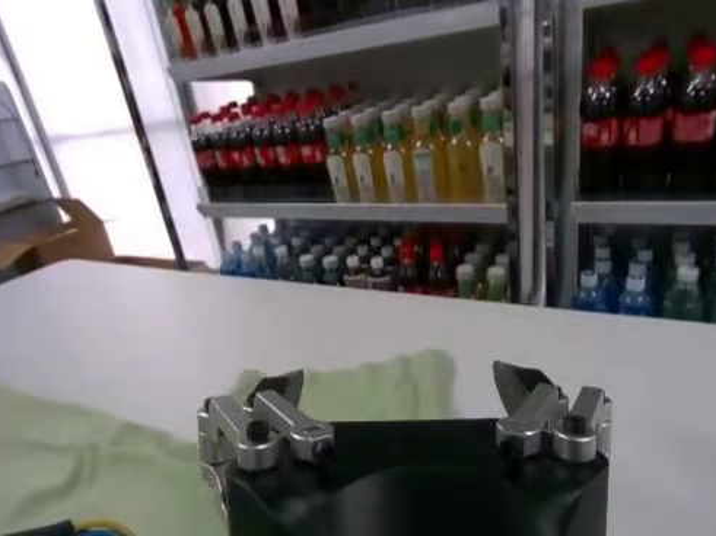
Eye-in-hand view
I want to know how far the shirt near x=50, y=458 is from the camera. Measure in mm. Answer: 356
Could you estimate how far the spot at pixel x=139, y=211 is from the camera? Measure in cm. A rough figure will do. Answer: 263
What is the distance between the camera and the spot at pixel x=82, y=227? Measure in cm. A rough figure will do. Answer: 271
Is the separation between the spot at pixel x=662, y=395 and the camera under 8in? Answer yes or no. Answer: No.
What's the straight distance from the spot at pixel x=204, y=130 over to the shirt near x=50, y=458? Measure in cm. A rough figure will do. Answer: 105
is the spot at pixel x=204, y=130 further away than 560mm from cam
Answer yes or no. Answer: Yes.
